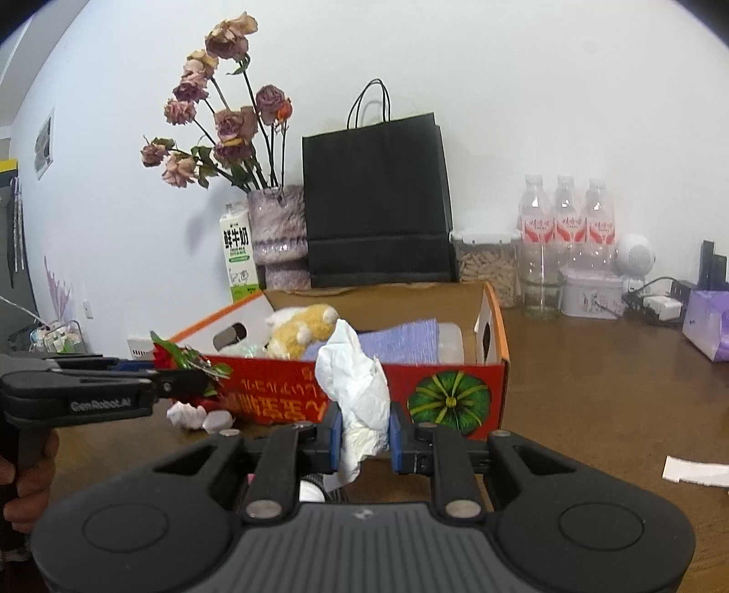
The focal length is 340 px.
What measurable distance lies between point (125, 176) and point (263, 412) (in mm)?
1139

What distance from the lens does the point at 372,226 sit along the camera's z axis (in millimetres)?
559

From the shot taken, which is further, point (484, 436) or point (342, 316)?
point (342, 316)

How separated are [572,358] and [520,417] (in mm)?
142

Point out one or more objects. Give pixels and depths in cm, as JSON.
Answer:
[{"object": "crumpled white tissue", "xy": [358, 388], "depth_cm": 13.5}, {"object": "pumpkin-printed box", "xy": [450, 397], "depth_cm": 22.8}]

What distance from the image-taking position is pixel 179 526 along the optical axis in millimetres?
45

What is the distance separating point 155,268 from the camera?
37.64 inches

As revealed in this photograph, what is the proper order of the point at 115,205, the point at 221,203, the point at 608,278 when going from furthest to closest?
1. the point at 115,205
2. the point at 221,203
3. the point at 608,278

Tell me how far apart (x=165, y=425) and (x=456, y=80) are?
721 mm

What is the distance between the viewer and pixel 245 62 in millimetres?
385

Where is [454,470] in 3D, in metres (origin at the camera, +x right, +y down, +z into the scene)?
(0.020, 0.032, 0.070)

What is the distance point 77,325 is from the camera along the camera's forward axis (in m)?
1.327

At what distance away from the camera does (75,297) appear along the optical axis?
127.7 centimetres

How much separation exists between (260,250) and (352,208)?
204 mm

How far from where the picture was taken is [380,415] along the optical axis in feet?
0.426

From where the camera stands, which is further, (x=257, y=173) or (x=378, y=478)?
(x=257, y=173)

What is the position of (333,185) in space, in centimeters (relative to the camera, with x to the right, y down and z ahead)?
(-5.5, -25.2, 56.0)

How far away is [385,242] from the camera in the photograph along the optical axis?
1.838 ft
